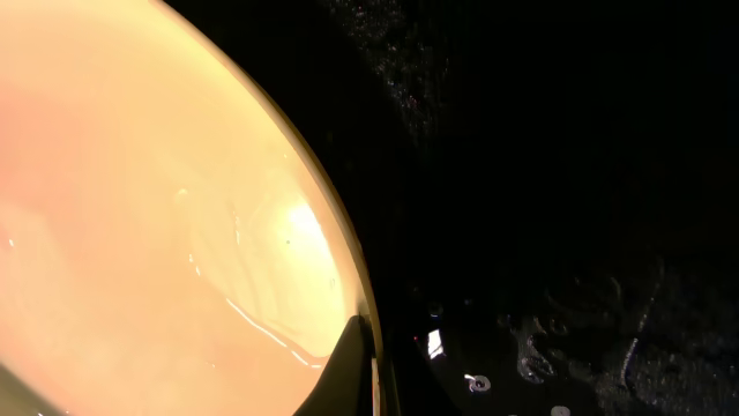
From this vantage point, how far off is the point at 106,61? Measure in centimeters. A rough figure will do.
10

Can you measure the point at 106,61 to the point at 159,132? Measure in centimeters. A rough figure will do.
2

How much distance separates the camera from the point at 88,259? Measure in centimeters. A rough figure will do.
12

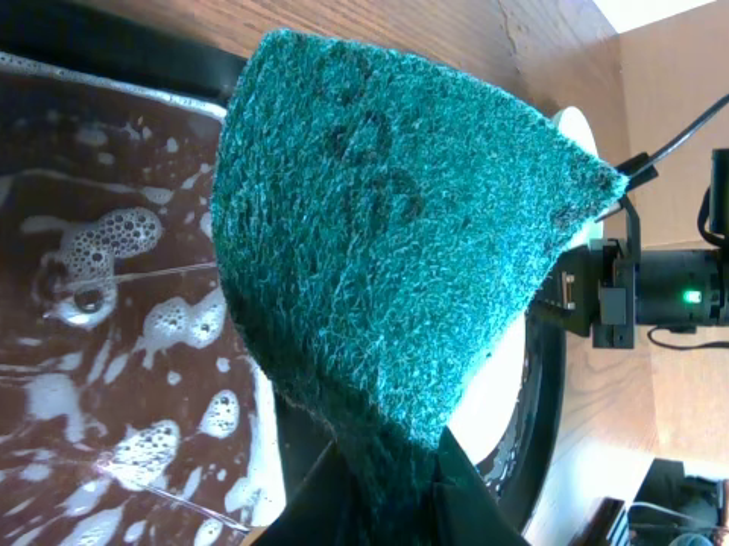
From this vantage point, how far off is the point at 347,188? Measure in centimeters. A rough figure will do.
8

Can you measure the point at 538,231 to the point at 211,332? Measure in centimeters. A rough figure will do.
16

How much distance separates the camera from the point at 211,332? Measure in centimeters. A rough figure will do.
20

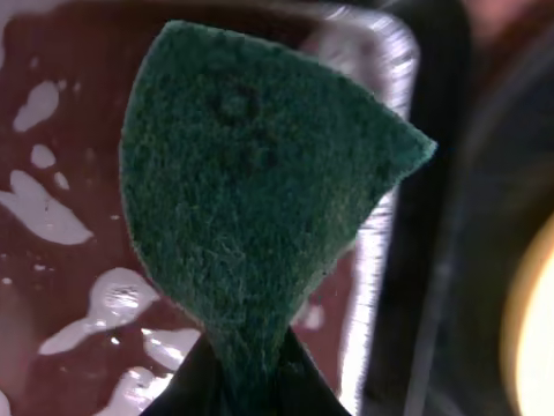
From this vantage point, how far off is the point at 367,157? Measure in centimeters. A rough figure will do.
9

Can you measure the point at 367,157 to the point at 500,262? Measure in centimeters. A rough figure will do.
13

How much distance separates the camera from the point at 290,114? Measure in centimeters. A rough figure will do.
8

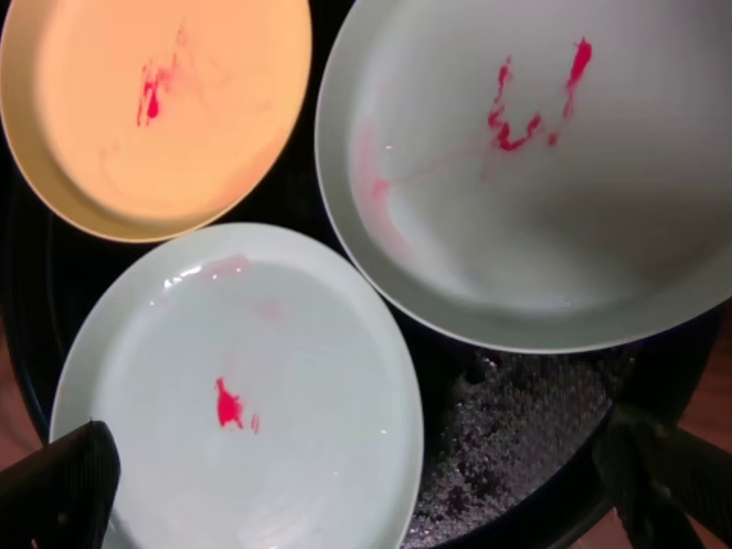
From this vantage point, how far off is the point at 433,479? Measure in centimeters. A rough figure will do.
21

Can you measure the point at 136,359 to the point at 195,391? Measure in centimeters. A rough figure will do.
4

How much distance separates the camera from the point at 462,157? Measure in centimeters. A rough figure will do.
21

